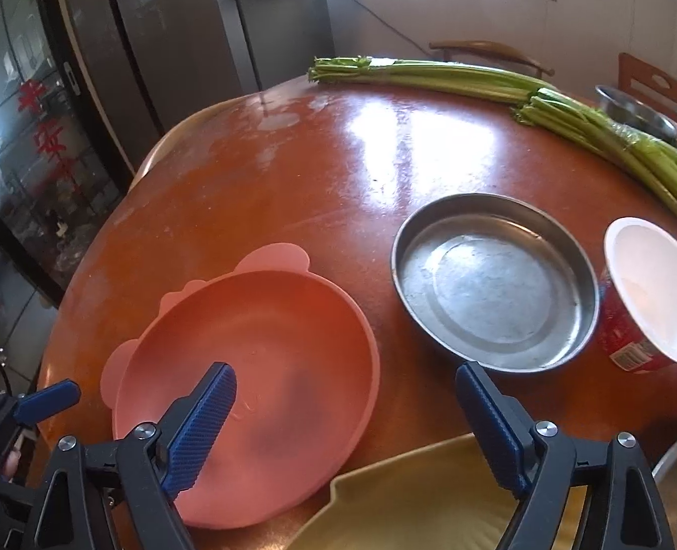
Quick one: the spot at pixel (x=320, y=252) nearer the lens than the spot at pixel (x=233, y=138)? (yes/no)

Yes.

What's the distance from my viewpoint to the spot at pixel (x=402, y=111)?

0.360 meters.

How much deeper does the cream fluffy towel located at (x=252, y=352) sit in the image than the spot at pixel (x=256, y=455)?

No cream fluffy towel visible.

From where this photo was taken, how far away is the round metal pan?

0.181 meters.

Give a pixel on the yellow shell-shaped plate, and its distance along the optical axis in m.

(x=405, y=515), 0.105 meters

